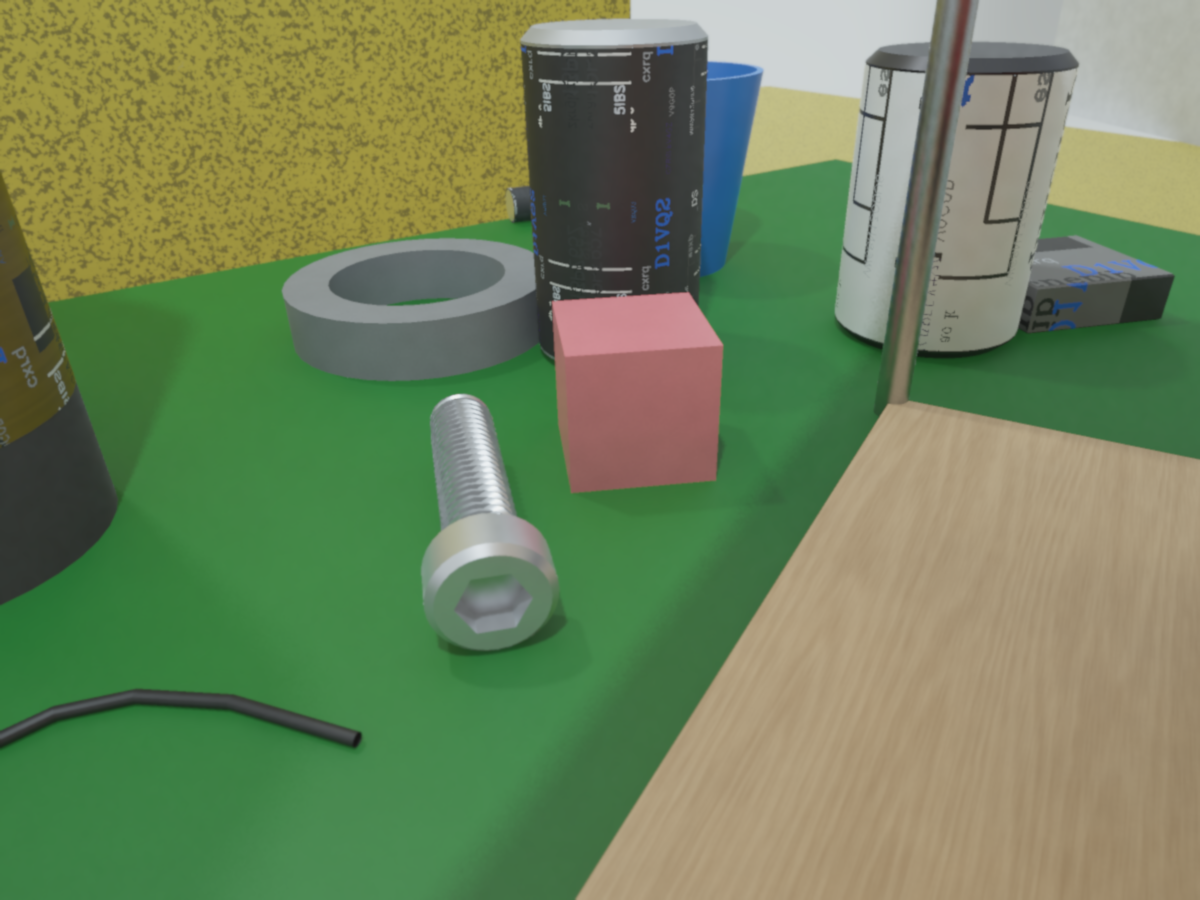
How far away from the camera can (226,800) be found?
0.17m

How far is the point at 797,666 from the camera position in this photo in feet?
0.62

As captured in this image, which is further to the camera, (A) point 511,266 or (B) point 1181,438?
(A) point 511,266

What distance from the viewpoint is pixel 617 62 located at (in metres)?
0.28

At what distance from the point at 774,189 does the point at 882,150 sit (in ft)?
0.95

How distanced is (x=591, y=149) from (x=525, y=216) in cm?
24.6

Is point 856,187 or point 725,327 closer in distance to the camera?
point 856,187

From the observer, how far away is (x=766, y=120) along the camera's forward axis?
4724 millimetres

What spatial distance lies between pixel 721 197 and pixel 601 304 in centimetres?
17.1

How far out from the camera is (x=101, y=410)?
319 millimetres

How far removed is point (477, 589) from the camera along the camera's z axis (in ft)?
0.65

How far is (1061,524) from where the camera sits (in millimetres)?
232

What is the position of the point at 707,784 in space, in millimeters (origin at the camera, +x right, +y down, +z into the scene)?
(20, 63, 162)

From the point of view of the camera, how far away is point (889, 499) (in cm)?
24.5

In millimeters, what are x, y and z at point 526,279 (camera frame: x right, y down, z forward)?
(-31, -73, 365)

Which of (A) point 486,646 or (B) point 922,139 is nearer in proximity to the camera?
(A) point 486,646

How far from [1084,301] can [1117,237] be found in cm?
15.9

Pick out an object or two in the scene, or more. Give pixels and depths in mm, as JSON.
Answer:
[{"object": "bolt", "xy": [485, 554], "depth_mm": 187}, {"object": "box", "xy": [1090, 287], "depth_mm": 357}]
